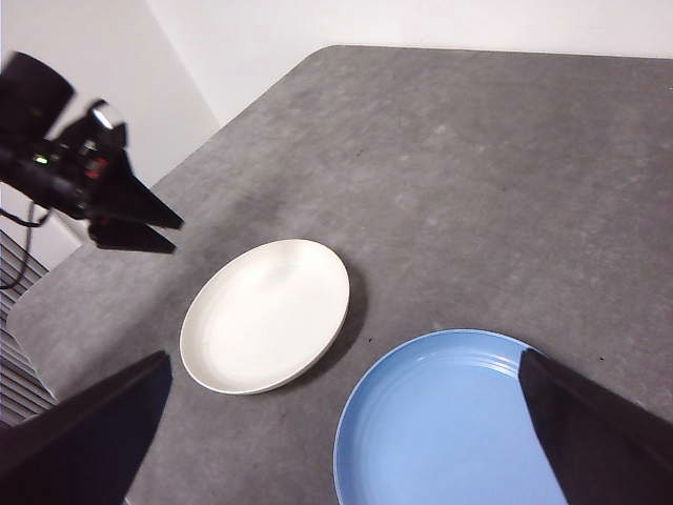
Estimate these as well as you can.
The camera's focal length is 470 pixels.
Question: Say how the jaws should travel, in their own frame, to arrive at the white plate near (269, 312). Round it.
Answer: 9 cm to the left, then 19 cm down, then 37 cm forward

